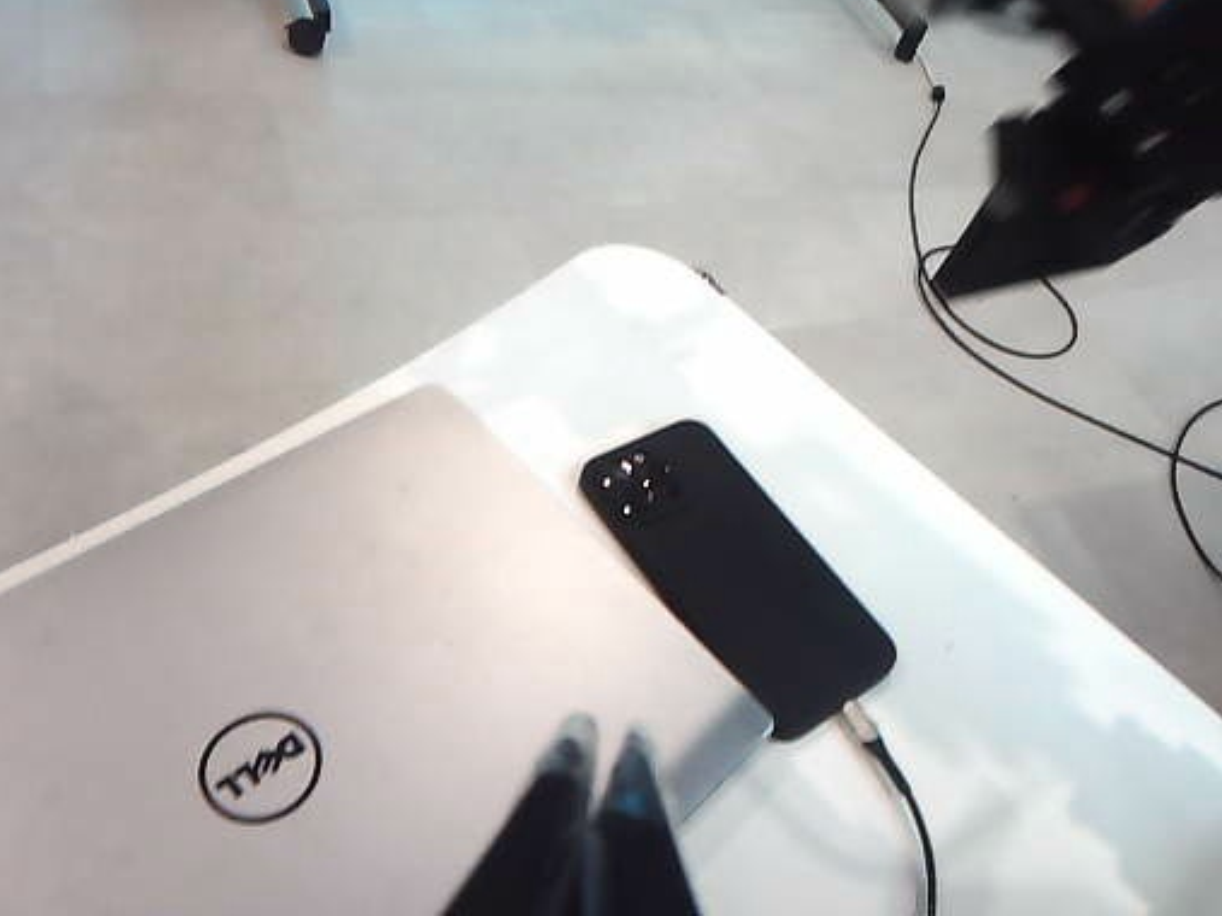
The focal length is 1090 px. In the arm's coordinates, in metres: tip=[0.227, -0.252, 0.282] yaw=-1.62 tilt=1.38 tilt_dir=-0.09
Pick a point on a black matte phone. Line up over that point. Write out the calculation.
Black matte phone: at (719, 553)
Spot straight below the gripper: below the picture
Error right in the picture ≈ 0.080 m
Error up in the picture ≈ 0.277 m
Picture right, in the arm's axes = (cos(yaw), sin(yaw)) = (cos(-1.62), sin(-1.62)) = (-0.049, -0.999)
Picture up, in the arm's axes = (-sin(yaw), cos(yaw)) = (0.999, -0.049)
Move = error right × picture right + error up × picture up = 0.080 × (-0.049, -0.999) + 0.277 × (0.999, -0.049) = (0.273, -0.093) m
Goal = tip + move = (0.227, -0.252) + (0.273, -0.093) = (0.500, -0.345) m
Length of the move = √(0.273² + (-0.093)²) = 0.288 m
Already lined up (within 0.02 m)? 0.288 ≥ 0.02, so no
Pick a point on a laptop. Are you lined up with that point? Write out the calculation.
Laptop: at (285, 700)
Spot straight below the gripper: below the picture
Error right in the picture ≈ -0.085 m
Error up in the picture ≈ 0.173 m
Picture right, in the arm's axes = (cos(yaw), sin(yaw)) = (cos(-1.62), sin(-1.62)) = (-0.049, -0.999)
Picture up, in the arm's axes = (-sin(yaw), cos(yaw)) = (0.999, -0.049)
Move = error right × picture right + error up × picture up = -0.085 × (-0.049, -0.999) + 0.173 × (0.999, -0.049) = (0.177, 0.076) m
Goal = tip + move = (0.227, -0.252) + (0.177, 0.076) = (0.404, -0.176) m
Length of the move = √(0.177² + 0.076²) = 0.193 m
Lined up (within 0.02 m)? 0.193 ≥ 0.02, so no
